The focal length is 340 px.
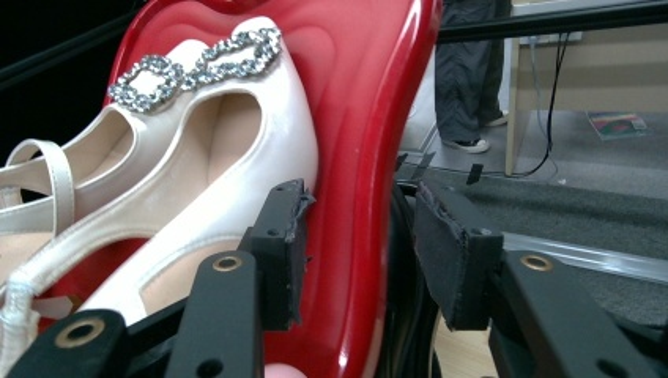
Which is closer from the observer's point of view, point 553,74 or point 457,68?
point 553,74

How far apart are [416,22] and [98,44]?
1.170 metres

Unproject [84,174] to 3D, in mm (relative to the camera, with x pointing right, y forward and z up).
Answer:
(-178, 243, 10)

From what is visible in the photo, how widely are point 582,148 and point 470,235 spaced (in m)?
1.840

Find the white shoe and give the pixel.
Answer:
(196, 158)

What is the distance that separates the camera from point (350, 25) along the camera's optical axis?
200mm

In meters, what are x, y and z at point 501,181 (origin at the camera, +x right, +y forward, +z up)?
(0.750, 1.520, 0.030)

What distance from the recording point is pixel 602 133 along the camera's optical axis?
1.575 m

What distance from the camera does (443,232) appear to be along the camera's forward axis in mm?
84

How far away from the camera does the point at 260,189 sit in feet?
0.483

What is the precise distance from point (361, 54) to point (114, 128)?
0.184 metres

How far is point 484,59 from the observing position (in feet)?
4.938

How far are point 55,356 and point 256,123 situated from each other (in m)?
0.152

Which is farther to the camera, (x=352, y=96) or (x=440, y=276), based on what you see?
(x=352, y=96)

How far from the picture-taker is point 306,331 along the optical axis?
153 millimetres

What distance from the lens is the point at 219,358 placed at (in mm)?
49

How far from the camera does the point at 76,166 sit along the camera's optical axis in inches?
9.31

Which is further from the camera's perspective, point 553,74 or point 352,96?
point 553,74
